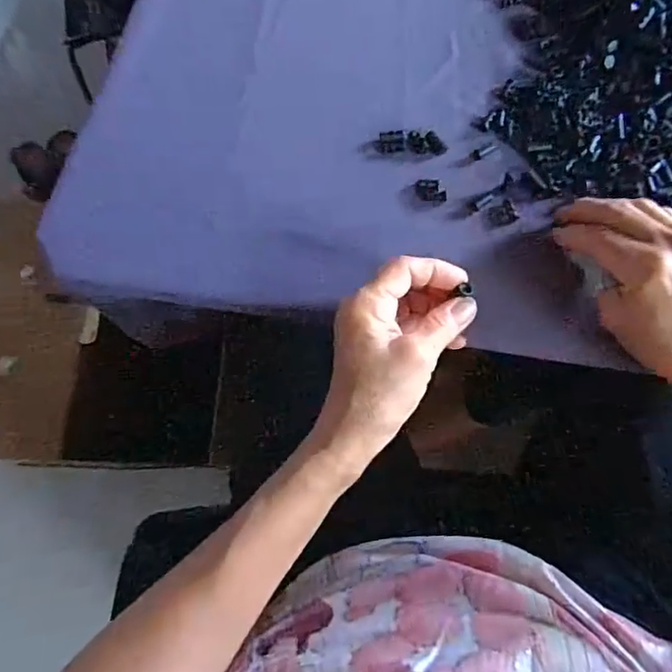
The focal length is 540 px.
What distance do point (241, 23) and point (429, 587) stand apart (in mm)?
460

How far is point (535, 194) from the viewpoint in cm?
37.2

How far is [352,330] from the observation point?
0.294m

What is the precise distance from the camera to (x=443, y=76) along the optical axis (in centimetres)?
41.8

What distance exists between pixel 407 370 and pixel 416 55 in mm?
291

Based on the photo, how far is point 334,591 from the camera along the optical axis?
0.367m

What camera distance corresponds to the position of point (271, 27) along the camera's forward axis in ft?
1.491

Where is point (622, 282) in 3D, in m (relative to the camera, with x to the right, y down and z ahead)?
(0.165, -0.031, 0.302)

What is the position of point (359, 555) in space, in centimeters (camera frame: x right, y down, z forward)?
(1.8, 15.5, 40.1)

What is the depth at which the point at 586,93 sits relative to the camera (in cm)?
38.1

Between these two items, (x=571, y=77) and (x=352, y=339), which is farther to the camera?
(x=571, y=77)

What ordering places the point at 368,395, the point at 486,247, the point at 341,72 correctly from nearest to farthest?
1. the point at 368,395
2. the point at 486,247
3. the point at 341,72

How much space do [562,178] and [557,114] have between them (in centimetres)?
5.2

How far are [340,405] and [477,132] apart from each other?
0.238 m

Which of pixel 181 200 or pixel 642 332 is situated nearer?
pixel 642 332

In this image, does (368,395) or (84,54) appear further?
(84,54)

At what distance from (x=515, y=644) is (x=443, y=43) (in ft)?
1.394

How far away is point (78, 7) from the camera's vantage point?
2.278 ft

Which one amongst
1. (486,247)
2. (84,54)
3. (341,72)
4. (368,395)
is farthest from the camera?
(84,54)

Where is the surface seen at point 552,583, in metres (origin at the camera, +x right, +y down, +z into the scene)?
(0.148, 0.167, 0.376)

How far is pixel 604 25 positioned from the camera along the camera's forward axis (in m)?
0.392

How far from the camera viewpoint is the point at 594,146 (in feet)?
1.209

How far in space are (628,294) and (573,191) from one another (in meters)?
0.102
